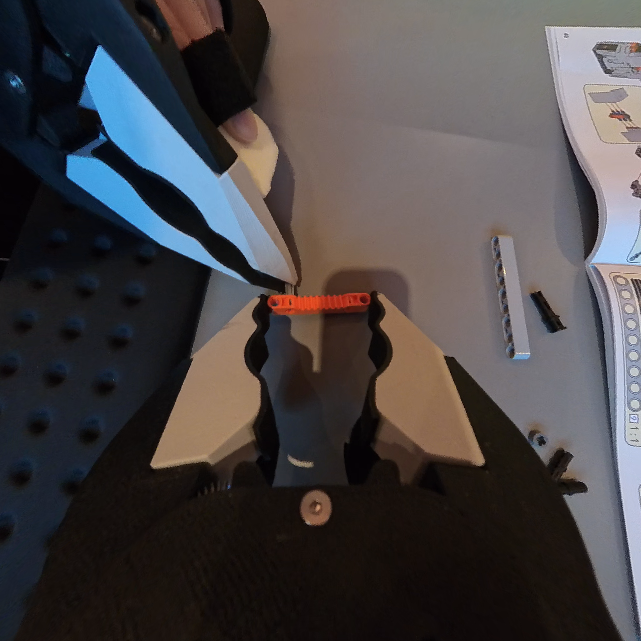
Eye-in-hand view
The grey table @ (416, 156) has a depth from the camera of 17.3 cm.
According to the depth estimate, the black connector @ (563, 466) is 13.2 cm from the camera.
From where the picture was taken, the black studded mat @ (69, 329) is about 13.1 cm away.
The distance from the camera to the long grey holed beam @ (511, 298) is 14.7 cm.
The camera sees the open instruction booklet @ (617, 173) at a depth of 15.4 cm.
